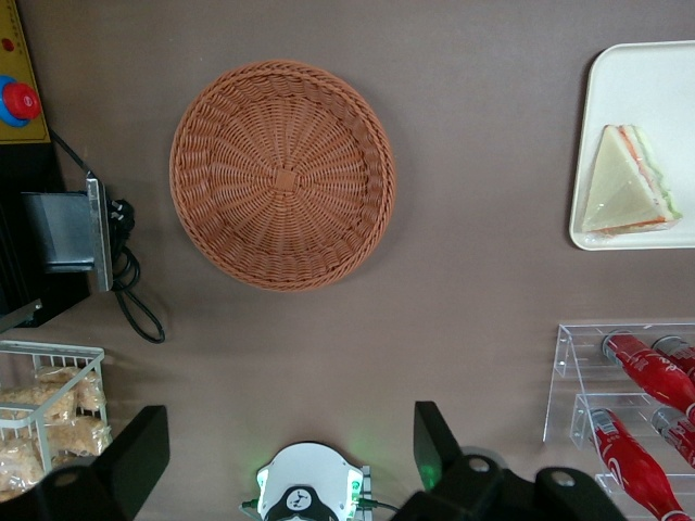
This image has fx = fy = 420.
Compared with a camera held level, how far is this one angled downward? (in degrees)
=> ~72°.
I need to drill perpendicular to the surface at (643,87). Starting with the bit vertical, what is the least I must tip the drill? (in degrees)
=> ~0°.
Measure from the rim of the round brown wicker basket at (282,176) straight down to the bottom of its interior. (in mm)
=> ~47 millimeters.
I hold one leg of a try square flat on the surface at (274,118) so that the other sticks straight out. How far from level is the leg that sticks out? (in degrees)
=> ~89°.
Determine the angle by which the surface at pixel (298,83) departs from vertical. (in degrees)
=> ~30°.
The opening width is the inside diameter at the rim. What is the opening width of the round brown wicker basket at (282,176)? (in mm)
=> ~274 millimeters.
